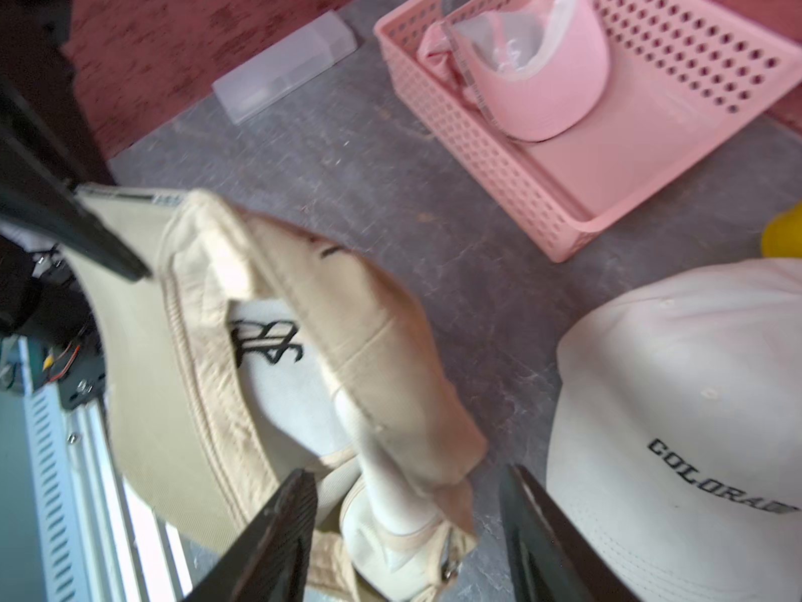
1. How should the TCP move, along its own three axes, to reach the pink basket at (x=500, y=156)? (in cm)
In the end effector's own frame, reaching the pink basket at (x=500, y=156) takes a move of 8.7 cm right, 5.5 cm up and 26.9 cm forward.
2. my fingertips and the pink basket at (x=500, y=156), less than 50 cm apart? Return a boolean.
True
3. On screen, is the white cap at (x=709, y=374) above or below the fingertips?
The white cap at (x=709, y=374) appears above the fingertips in the 2D image.
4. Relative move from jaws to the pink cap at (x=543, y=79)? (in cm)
It's 16.2 cm right, 12.2 cm up and 40.1 cm forward.
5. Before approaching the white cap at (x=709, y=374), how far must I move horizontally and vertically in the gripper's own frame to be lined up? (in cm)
In the end effector's frame, pointing the fingers straight at the white cap at (x=709, y=374) calls for a shift of 17.7 cm right and 3.9 cm down.
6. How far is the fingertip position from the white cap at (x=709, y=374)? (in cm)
Around 20.4 cm to the white cap at (x=709, y=374).
